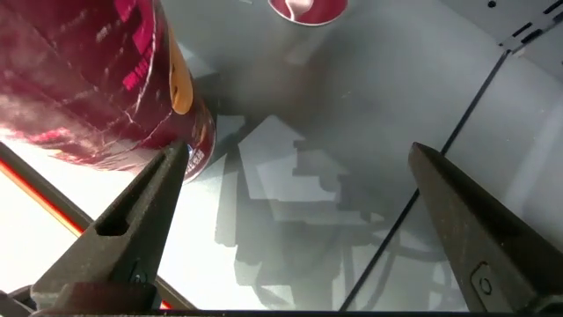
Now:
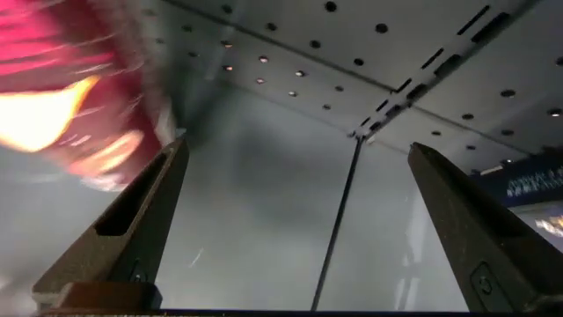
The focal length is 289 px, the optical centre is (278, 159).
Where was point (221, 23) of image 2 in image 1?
out of view
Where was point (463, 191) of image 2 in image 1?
on the gripper
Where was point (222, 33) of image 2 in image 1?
out of view
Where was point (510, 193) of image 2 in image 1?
out of view
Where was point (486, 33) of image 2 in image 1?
out of view
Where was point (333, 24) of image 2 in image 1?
out of view
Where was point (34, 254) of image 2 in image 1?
[226, 49]
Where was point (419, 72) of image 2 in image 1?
out of view
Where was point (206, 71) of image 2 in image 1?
out of view
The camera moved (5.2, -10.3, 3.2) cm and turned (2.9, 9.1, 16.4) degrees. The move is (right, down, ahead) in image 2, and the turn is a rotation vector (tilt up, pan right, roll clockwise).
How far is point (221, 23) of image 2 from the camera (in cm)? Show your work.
Match in image 1: out of view, so can't triangulate
Estimated depth ≈ 15.3 cm
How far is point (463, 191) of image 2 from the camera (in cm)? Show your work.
Match in image 1: it moves with the camera, so can't triangulate
Estimated depth ≈ 9.3 cm
